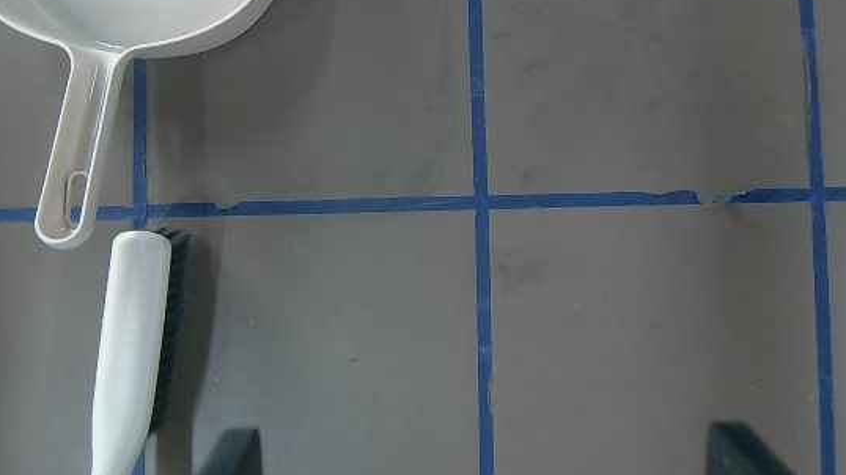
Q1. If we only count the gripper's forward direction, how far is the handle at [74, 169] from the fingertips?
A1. Roughly 30.7 cm.

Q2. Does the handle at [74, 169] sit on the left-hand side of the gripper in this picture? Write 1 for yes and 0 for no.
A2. 1

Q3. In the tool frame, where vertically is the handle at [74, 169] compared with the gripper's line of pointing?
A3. Estimate: 3.6 cm up.

